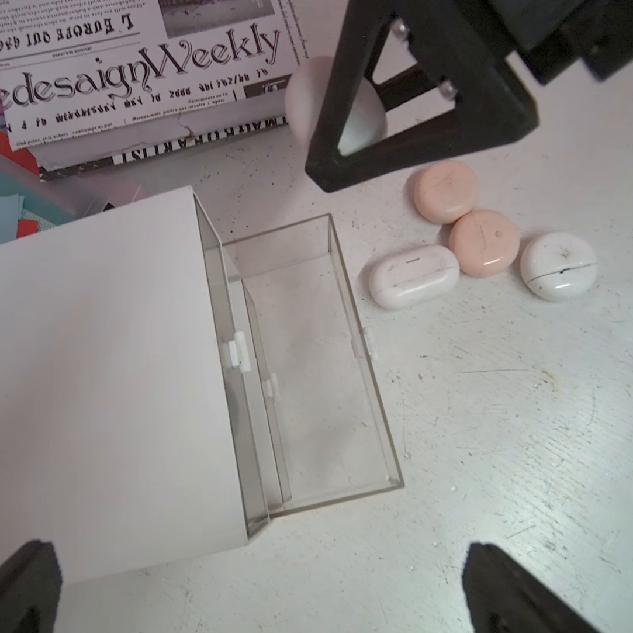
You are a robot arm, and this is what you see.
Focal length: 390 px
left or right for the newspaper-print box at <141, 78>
left
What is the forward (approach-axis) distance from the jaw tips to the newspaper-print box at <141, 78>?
31.7 centimetres
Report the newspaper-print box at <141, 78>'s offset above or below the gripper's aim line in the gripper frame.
up: 12.5 centimetres
